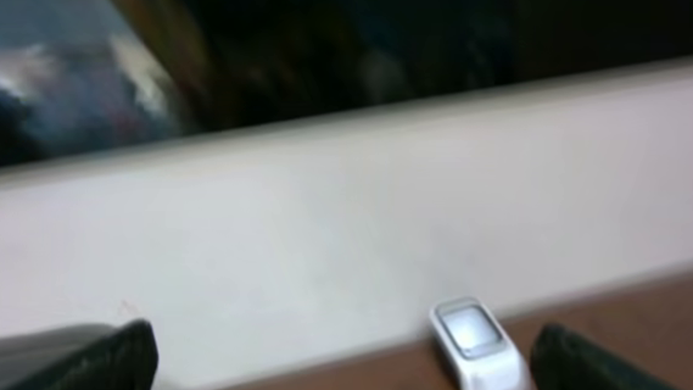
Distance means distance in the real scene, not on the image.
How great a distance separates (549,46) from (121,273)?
67.9 cm

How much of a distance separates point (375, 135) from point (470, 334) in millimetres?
314

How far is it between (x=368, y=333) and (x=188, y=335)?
278 mm

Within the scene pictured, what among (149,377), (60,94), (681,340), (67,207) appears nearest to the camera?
(149,377)

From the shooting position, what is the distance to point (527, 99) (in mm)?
591

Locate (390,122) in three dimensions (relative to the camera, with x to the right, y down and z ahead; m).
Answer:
(0.061, -0.101, 0.558)

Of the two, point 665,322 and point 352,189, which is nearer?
point 352,189

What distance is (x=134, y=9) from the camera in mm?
450

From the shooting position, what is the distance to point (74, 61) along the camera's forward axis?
1.476 feet

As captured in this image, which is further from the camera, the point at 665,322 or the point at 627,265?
the point at 627,265

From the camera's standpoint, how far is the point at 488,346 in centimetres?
54.5

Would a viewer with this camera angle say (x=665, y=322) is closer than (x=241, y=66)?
No

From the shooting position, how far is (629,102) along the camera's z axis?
0.628 metres

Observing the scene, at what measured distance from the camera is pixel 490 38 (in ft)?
1.792

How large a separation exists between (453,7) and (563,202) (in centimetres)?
35.9

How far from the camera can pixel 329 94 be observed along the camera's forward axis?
0.521 meters

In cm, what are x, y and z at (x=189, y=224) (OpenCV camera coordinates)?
(-21.5, 4.1, 53.7)

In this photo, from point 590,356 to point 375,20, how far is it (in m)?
0.502

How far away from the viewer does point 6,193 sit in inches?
18.93

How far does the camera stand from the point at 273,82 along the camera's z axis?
502 mm

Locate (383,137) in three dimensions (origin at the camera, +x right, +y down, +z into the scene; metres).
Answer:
(0.051, -0.081, 0.562)

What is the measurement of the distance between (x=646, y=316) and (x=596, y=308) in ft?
0.237

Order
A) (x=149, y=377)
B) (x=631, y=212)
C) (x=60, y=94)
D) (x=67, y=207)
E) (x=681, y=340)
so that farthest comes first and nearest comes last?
1. (x=631, y=212)
2. (x=681, y=340)
3. (x=67, y=207)
4. (x=60, y=94)
5. (x=149, y=377)
